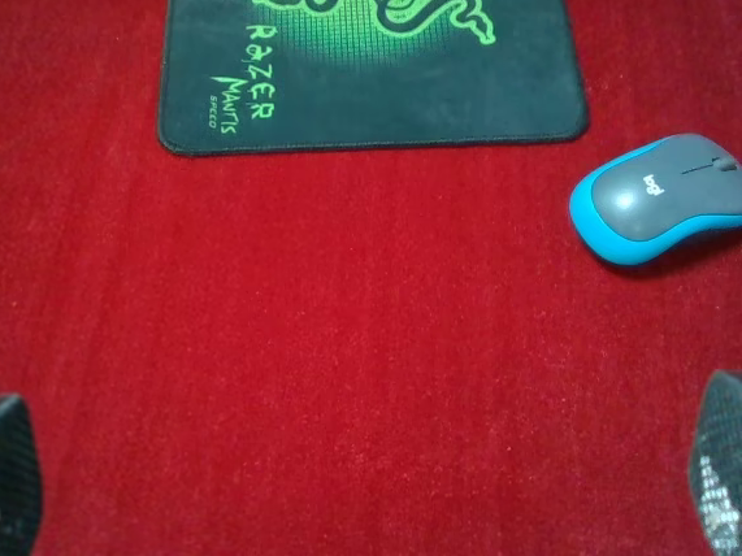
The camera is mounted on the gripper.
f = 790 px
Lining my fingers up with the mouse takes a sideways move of 16.3 cm right.
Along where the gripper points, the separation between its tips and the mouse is 26.6 cm.
